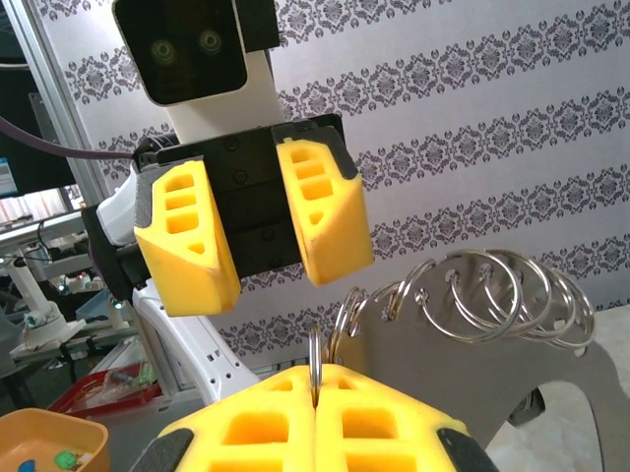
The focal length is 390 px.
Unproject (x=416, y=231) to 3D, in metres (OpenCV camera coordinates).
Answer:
(0.189, -0.016, 0.721)

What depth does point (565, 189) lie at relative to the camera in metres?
0.701

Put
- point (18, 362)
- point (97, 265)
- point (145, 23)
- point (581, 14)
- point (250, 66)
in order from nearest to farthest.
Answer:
point (145, 23), point (250, 66), point (97, 265), point (581, 14), point (18, 362)

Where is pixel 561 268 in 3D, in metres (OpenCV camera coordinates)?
(0.476, 0.056, 0.741)

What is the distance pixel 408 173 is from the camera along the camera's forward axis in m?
0.693

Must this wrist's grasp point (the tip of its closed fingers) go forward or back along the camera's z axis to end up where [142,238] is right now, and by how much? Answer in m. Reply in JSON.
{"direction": "forward", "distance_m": 0.027}

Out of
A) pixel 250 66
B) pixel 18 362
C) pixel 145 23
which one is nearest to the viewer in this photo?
pixel 145 23

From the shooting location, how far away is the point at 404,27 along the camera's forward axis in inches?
24.73

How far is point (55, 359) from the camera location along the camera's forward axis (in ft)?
3.837

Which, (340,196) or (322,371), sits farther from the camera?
(340,196)

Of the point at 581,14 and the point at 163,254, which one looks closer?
the point at 163,254

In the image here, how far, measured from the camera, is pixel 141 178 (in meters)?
0.150

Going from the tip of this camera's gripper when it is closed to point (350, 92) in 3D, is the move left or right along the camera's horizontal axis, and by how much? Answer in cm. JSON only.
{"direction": "right", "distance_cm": 6.0}

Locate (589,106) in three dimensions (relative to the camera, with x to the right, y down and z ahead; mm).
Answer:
(474, -231, 663)

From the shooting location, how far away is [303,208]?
0.401 feet

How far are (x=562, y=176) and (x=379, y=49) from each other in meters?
0.400

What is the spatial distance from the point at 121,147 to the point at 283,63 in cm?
31.8

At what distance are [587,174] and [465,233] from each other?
0.785ft

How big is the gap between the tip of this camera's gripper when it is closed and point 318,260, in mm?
35

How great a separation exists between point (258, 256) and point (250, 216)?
0.064 ft

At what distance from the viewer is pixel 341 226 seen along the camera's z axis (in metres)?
0.120

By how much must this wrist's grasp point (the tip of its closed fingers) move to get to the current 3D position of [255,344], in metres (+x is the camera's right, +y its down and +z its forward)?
(-0.121, 0.175, 0.685)

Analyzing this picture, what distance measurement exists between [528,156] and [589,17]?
0.233m

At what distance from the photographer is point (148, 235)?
4.75 inches

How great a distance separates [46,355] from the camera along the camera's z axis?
3.735 ft

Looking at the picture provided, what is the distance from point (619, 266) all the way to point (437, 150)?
0.431 m
